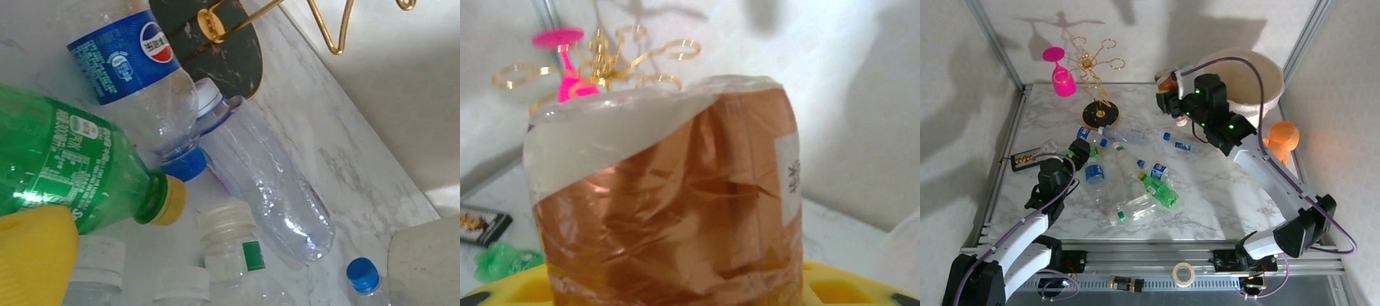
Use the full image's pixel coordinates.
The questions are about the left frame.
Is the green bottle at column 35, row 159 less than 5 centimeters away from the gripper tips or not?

no

